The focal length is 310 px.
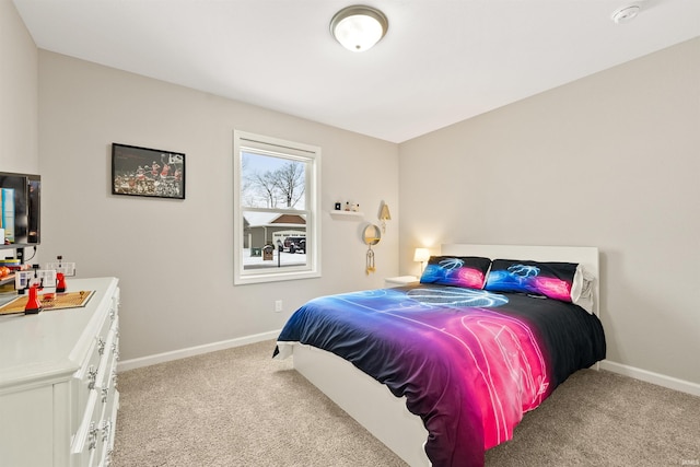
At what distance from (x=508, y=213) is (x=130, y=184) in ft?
11.8

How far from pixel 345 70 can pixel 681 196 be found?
2.73 meters

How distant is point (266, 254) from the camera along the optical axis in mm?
3557

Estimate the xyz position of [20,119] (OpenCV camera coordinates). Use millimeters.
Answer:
(-2073, -715, 1954)

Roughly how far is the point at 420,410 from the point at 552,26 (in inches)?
98.7

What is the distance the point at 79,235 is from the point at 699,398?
4.69 metres

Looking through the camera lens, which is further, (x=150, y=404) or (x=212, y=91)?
(x=212, y=91)

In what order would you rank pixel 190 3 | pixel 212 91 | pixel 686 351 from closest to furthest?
pixel 190 3 → pixel 686 351 → pixel 212 91

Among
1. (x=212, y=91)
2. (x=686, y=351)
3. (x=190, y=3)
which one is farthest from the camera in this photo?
(x=212, y=91)

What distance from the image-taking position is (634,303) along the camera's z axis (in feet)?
8.15

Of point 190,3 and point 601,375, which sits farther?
point 601,375

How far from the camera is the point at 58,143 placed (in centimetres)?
236

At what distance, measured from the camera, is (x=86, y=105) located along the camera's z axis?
2.46m

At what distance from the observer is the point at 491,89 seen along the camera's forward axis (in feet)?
9.62

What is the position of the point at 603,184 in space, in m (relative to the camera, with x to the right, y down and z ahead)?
(2.16, -0.42, 2.65)

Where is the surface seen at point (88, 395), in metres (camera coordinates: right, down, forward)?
(-0.86, 0.53, 1.02)

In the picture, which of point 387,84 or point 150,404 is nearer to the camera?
point 150,404

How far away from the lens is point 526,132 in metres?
3.15

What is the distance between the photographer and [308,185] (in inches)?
150

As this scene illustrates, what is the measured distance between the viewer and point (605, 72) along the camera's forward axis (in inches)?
104

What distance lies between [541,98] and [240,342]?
3.85m

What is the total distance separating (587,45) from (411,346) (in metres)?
2.53

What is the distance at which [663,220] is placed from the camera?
7.72 ft
